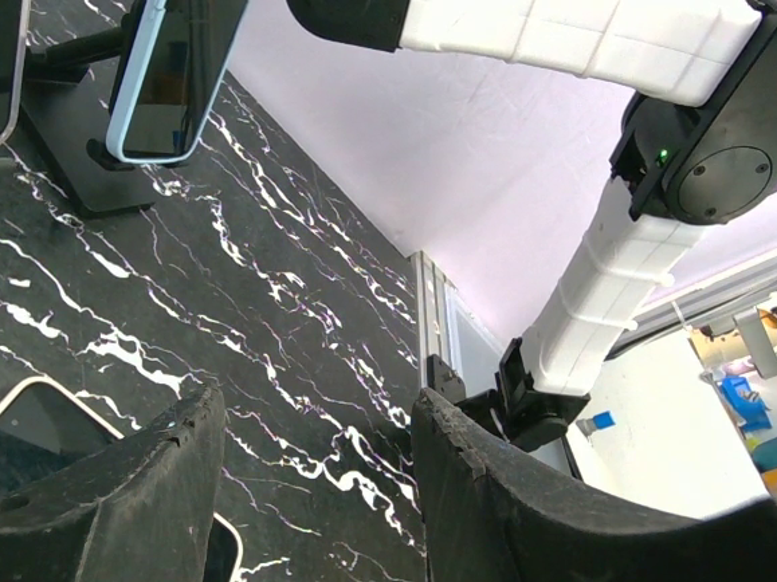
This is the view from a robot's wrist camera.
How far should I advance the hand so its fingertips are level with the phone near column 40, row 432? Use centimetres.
5.2 cm.
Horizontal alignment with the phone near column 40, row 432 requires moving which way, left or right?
Left.
